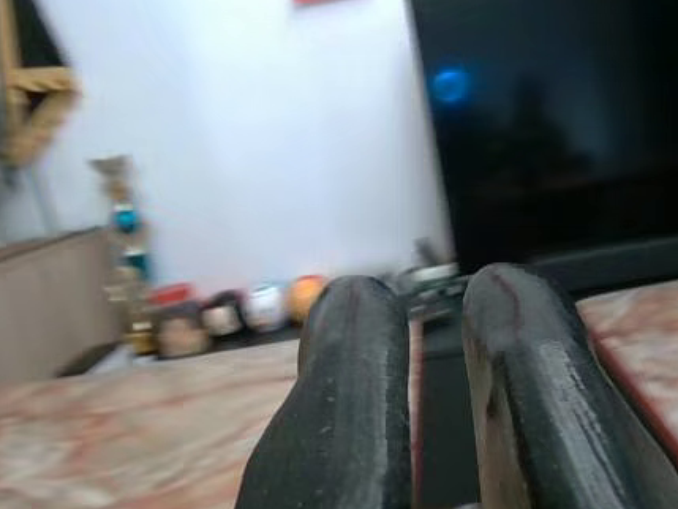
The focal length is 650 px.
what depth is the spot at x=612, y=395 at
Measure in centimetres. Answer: 6.6 cm.
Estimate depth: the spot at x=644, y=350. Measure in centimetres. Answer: 62.9 cm.
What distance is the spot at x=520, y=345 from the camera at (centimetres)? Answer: 7.2 cm.
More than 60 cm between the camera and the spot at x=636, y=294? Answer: Yes.
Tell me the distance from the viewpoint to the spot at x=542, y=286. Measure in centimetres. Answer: 9.1 cm.
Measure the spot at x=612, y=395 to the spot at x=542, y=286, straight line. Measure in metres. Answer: 0.027 m.
